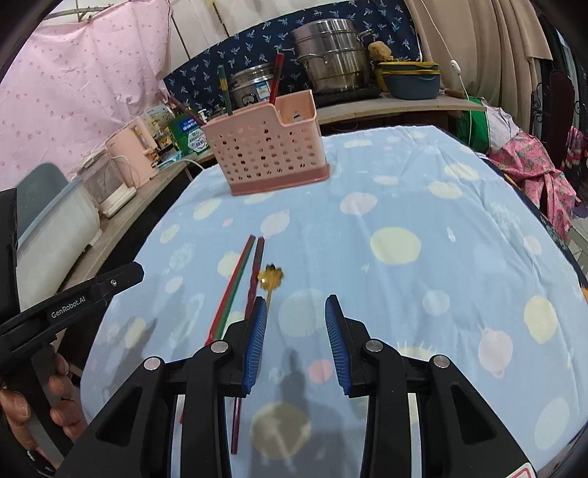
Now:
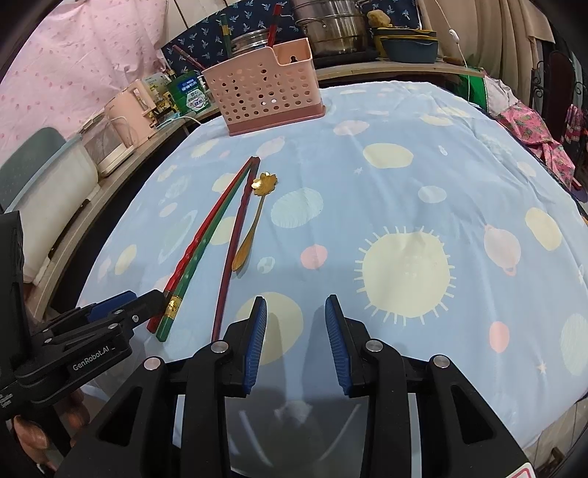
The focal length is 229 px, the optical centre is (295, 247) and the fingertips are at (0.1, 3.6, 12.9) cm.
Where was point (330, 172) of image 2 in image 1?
[337, 269]
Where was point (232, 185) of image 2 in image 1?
[237, 270]
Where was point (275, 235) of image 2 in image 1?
[283, 341]
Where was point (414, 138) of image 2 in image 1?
[423, 218]
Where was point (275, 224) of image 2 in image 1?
[283, 330]
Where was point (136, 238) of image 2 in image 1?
[142, 312]
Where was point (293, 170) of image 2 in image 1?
[300, 261]
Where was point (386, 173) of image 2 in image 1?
[393, 271]
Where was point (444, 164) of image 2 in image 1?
[452, 255]
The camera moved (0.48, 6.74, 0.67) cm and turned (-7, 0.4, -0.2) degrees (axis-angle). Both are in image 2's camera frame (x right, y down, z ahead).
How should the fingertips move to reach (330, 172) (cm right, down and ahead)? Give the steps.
Same point in image 1: (337, 269)
Lens distortion: small
Corrected for the turn = (337, 269) rotated by (7, -0.4, 0.2) degrees = (335, 241)
Shift in y = 241 − 172 = 69 px
Pixels from centre = 241 − 247 = -6 px
Depth = (focal length × move down − pixels from centre × move ahead) ÷ shift = (229 × 6.74 − (-6) × 0.67) ÷ 69 = (1543.46 − (-4.02)) ÷ 69 = 1547.48 ÷ 69 = 22.4 cm
Right of the camera ≈ 3.6 cm
Down from the camera ≈ -7.6 cm
From the fingertips = (right, down, depth) − fingertips = (3.6, -7.6, 22.4) − (0.1, 3.6, 12.9) = (3.5, -11.2, 9.5) cm
Between the fingers? no
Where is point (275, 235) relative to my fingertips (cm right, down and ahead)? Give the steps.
Same point in image 1: (283, 341)
Lens distortion: too large to triangulate
Depth by eye ≈ 18.0 cm
Right of the camera = (x − centre x) × depth ÷ focal length = (275 − 295) × 18.0 ÷ 229 = -1.6 cm
Down from the camera = (y − centre y) × depth ÷ focal length = (235 − 247) × 18.0 ÷ 229 = -0.9 cm
From the fingertips = (right, down, depth) − fingertips = (-1.6, -0.9, 18.0) − (0.1, 3.6, 12.9) = (-1.7, -4.5, 5.1) cm
Between the fingers? no
